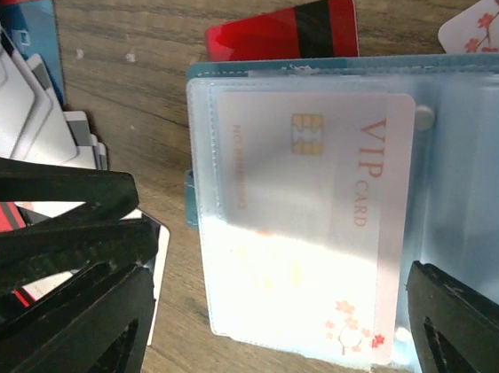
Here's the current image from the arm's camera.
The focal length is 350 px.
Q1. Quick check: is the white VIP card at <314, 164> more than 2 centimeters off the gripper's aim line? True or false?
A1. true

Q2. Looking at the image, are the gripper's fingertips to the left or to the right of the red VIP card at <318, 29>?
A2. left

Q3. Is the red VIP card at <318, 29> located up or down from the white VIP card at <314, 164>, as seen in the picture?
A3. up

